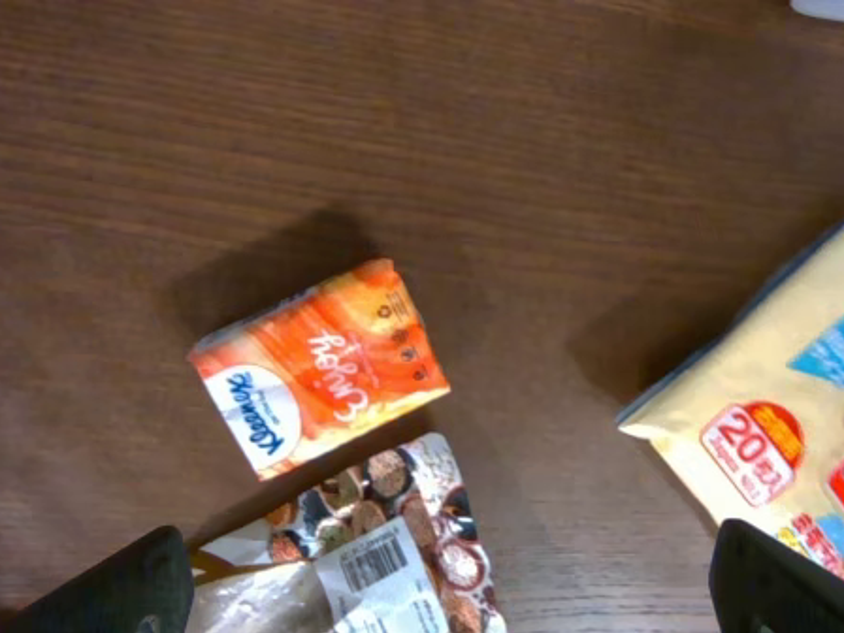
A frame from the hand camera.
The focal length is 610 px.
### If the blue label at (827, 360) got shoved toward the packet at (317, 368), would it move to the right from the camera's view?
No

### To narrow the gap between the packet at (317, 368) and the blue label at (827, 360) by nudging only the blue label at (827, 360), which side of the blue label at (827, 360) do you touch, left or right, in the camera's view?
Right

